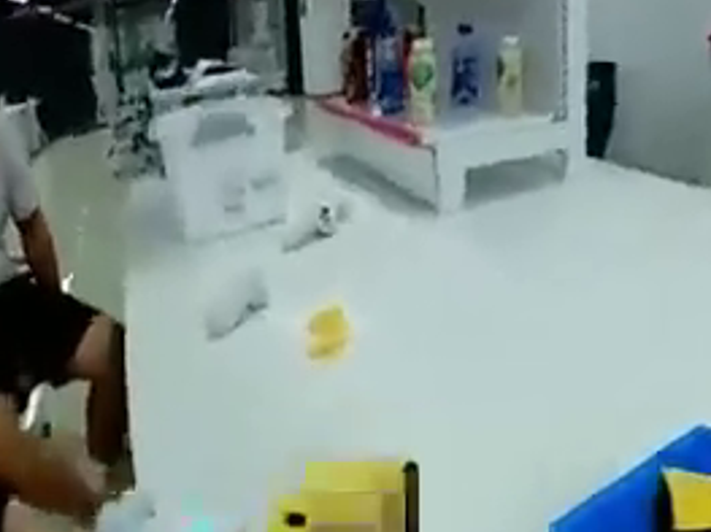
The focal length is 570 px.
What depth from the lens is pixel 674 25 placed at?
96.88 inches

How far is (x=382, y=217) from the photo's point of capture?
3.893 ft

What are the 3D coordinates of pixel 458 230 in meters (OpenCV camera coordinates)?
(0.193, -0.066, 1.057)

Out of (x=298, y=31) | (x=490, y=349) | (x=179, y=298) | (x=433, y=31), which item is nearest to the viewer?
(x=490, y=349)

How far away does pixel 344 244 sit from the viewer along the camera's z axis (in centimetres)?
107.4

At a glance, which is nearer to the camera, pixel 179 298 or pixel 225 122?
pixel 179 298

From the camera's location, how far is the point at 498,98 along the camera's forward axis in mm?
1266

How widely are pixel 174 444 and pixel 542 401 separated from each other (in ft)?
1.349

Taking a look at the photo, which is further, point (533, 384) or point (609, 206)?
point (609, 206)

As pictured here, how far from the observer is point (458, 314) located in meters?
0.780

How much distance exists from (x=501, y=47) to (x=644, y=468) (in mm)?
1074

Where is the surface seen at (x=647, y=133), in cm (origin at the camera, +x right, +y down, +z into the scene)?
(149.9, -68.4, 261.2)

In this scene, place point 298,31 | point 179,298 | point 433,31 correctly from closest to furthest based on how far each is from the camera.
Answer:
1. point 179,298
2. point 433,31
3. point 298,31

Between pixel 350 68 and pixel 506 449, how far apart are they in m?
1.272

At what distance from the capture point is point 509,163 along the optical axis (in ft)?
4.722

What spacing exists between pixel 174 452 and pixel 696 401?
566 mm

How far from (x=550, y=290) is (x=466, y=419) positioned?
0.310 metres

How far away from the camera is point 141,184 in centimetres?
172.0

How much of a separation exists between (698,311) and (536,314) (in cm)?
22.5

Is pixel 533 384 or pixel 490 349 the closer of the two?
pixel 533 384

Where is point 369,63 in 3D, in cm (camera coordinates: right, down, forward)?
(2.0, -53.7, 146.5)

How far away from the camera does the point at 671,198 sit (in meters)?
1.064

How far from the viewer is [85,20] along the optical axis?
5.811 meters
